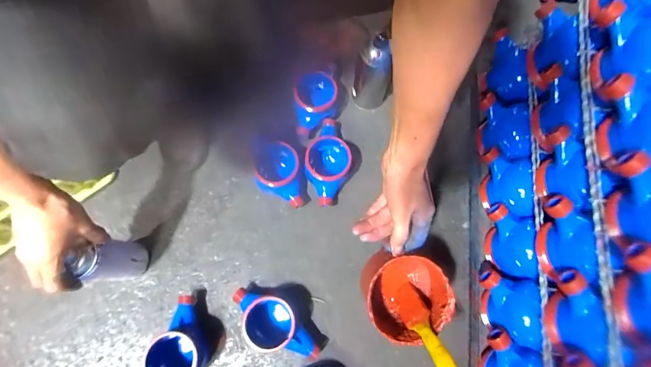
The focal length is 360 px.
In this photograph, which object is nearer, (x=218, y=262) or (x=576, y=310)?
(x=576, y=310)

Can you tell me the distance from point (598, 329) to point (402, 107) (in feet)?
0.95

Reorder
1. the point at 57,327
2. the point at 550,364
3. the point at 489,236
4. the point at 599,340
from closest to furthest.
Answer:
the point at 599,340 → the point at 550,364 → the point at 489,236 → the point at 57,327

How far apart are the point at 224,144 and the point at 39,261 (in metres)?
0.35

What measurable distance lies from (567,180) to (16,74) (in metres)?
0.53

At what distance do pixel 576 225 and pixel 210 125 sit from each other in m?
0.61

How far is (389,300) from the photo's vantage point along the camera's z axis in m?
0.52

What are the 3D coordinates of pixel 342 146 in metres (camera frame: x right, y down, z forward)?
(0.029, -0.064, 0.627)

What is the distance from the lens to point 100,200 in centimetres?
65.9

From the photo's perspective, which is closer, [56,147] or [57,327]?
[56,147]

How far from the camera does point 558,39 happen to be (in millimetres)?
455

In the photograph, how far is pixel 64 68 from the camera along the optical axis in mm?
265

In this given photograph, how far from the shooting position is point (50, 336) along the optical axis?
1.960 ft

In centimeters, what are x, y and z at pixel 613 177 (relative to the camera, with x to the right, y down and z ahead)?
(29.4, -0.7, 36.9)

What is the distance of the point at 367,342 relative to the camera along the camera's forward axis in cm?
59.7

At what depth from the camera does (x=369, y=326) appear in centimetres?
61.0

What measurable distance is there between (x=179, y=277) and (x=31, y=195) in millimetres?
293

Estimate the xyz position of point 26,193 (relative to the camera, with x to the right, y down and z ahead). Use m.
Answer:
(-0.317, 0.010, 0.384)

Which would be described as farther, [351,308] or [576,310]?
[351,308]

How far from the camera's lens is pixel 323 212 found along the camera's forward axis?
2.212 feet

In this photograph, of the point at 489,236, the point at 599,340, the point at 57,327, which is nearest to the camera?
the point at 599,340

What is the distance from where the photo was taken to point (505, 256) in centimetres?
47.8

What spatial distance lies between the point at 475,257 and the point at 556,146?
0.608 ft
